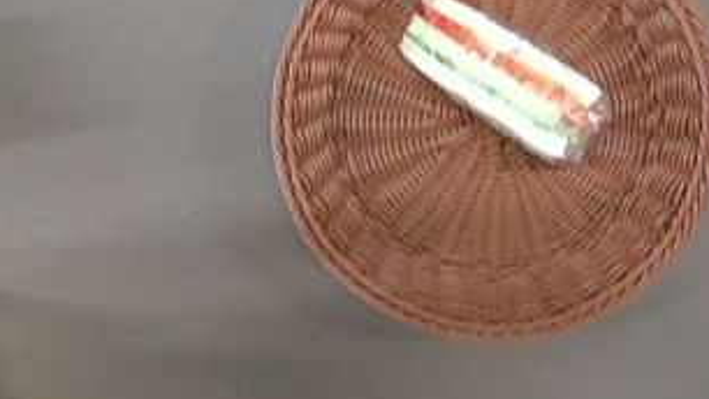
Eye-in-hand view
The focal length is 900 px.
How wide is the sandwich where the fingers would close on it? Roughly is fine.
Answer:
About 5 cm.
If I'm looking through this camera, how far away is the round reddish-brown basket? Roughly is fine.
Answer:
About 63 cm.
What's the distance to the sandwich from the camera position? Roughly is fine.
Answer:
About 53 cm.
